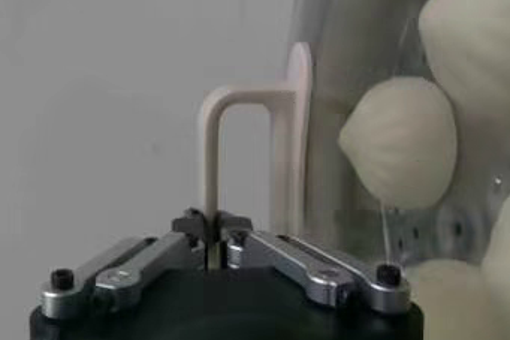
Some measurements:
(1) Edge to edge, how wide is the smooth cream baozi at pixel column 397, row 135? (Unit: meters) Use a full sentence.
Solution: The smooth cream baozi at pixel column 397, row 135 is approximately 0.061 m in width.
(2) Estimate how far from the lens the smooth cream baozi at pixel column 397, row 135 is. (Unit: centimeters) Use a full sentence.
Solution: In this image, the depth of the smooth cream baozi at pixel column 397, row 135 is roughly 27.0 cm.
